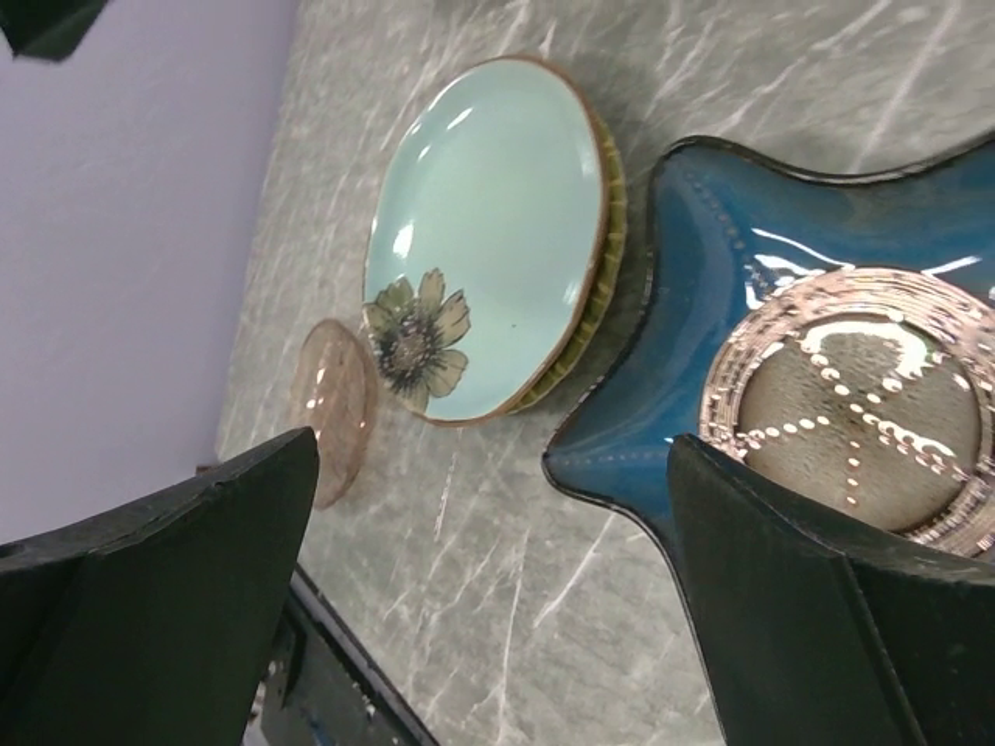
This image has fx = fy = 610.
Prompt: Straight-line distance, gripper fingertips to the blue star-shaped plate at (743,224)? In cm, please. No need to be exact. Answer in a sentence.
Response: I'd put it at 14 cm.

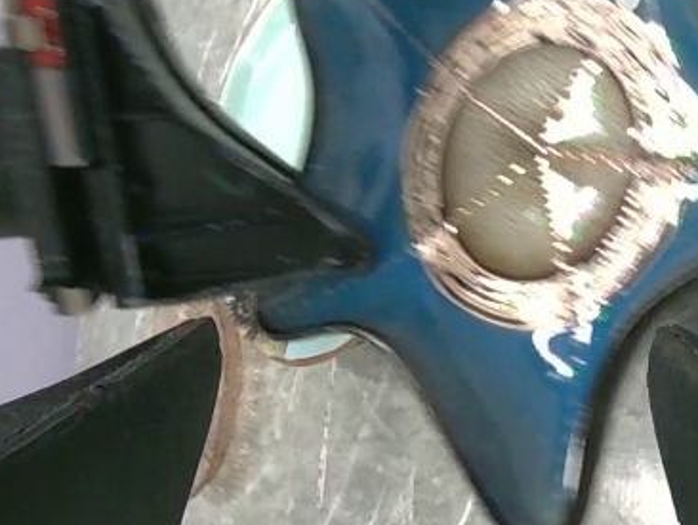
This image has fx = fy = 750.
Prompt: Straight-line distance, gripper fingertips to the blue star-shaped plate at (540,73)? In cm, please. No need to be exact. Answer in a sentence.
Response: I'd put it at 12 cm.

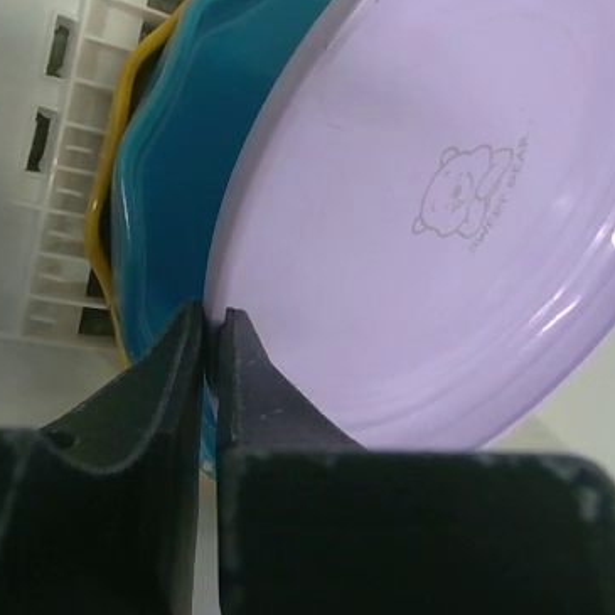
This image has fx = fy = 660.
Prompt: Straight-line distance, gripper fingertips to the lavender plate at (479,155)? In cm, please. No need to be exact. Answer in a sentence.
Response: I'd put it at 9 cm.

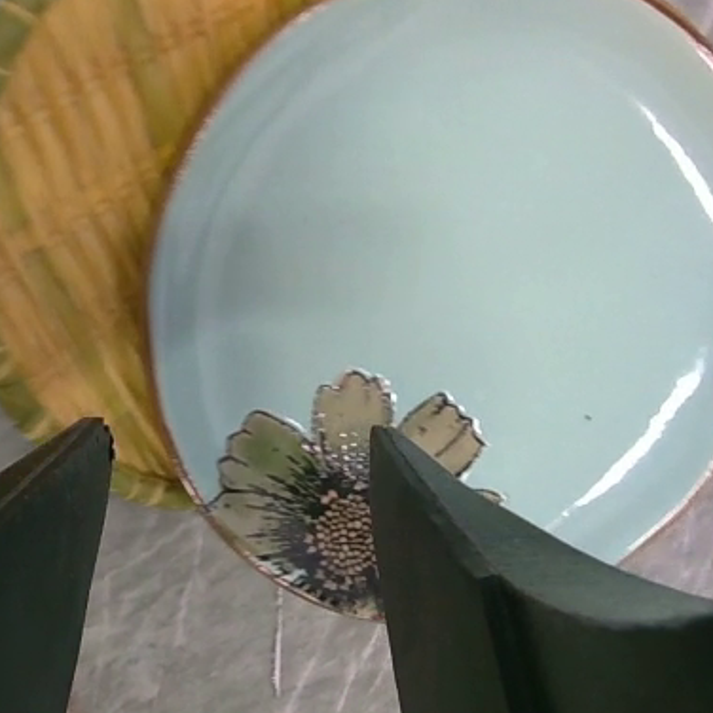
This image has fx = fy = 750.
Prompt: Straight-line distance, gripper fingertips to the pale green plate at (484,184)? In cm, please. No need to be exact. Answer in a sentence.
Response: I'd put it at 11 cm.

